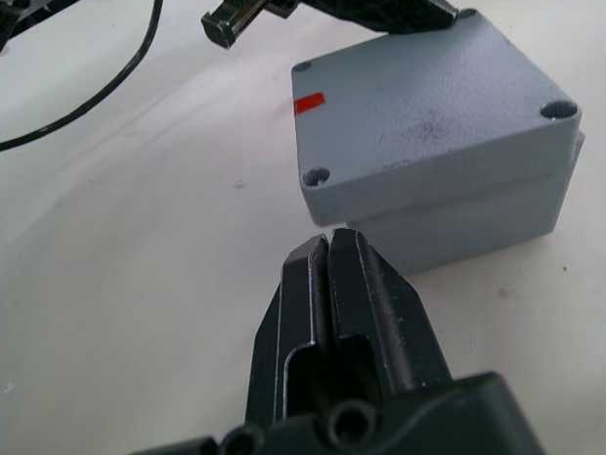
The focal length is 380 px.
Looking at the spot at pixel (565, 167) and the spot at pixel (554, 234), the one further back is the spot at pixel (554, 234).
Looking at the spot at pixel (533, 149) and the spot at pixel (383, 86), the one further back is the spot at pixel (383, 86).
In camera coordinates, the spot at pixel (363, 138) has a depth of 111 mm.
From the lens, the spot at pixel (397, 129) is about 108 mm away.
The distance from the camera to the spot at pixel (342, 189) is 104 mm.
